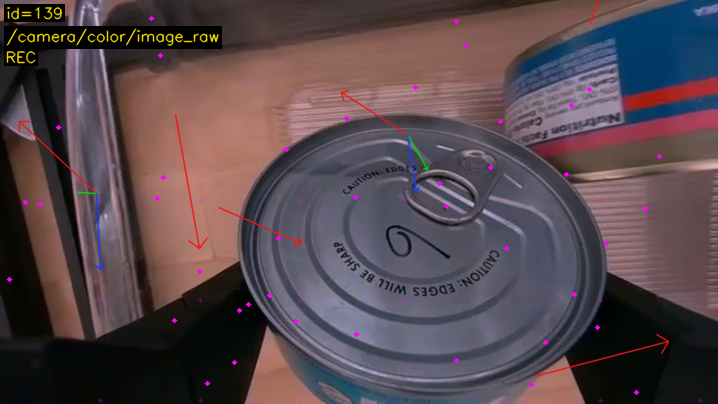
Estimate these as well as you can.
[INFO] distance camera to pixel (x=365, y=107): 17 centimetres
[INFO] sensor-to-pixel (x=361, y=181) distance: 9 centimetres
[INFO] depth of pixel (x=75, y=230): 16 centimetres
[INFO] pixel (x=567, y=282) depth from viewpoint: 7 centimetres
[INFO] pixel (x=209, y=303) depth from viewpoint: 7 centimetres
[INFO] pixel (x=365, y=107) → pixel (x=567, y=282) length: 12 centimetres
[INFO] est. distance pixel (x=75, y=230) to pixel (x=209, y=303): 13 centimetres
